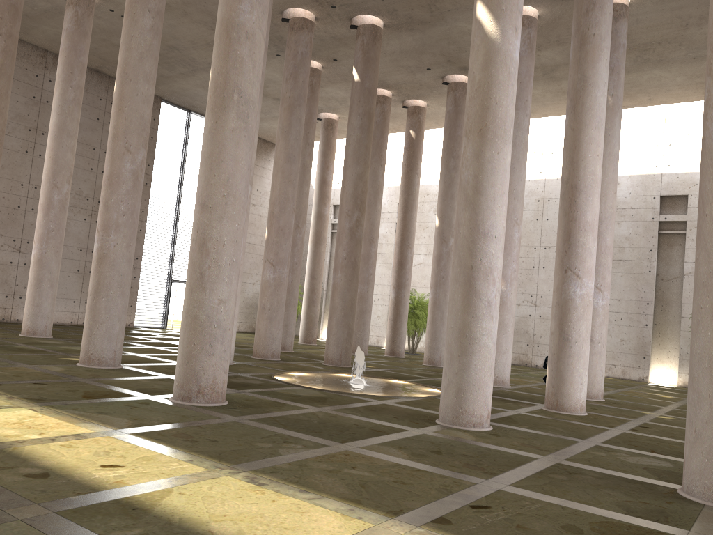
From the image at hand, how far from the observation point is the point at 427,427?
9.19m

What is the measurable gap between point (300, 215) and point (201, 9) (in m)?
7.36

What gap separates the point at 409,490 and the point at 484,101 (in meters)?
6.37

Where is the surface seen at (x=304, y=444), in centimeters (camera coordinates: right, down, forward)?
(-61, 207, 721)

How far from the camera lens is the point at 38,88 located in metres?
23.6

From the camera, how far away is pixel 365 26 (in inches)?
734

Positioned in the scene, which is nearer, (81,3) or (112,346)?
(112,346)

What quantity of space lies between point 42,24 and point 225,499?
21.8 metres

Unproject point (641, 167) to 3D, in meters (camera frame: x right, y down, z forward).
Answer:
(11.52, -4.04, 24.94)

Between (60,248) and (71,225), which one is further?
(71,225)

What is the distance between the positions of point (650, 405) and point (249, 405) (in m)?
10.8

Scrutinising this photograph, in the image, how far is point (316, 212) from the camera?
2788cm

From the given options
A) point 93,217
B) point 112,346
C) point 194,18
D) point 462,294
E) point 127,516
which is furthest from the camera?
point 93,217

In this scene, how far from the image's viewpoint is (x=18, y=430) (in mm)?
6549

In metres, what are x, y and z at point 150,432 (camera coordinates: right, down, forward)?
(-2.35, 1.89, 7.05)

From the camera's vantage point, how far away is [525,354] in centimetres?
2678

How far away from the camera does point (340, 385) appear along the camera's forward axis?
43.9 feet

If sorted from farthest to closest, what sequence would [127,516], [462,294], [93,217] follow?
1. [93,217]
2. [462,294]
3. [127,516]

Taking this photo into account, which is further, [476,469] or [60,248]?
[60,248]

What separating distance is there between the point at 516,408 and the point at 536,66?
13.3 m

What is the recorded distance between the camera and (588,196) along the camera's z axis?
41.3 feet

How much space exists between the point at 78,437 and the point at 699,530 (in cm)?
603

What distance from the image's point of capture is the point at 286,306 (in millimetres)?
21755
